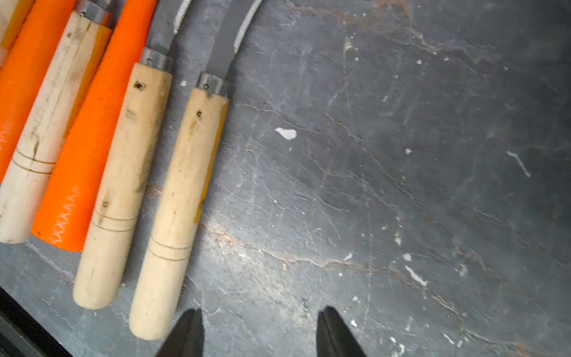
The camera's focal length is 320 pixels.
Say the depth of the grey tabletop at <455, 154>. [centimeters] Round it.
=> Around 17cm.
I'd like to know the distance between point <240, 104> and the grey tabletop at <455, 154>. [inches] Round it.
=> Looks like 5in.
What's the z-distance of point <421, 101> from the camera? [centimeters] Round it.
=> Roughly 17cm from the viewpoint.
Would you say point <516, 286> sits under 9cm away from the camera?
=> No
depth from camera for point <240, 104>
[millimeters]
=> That's 174mm.
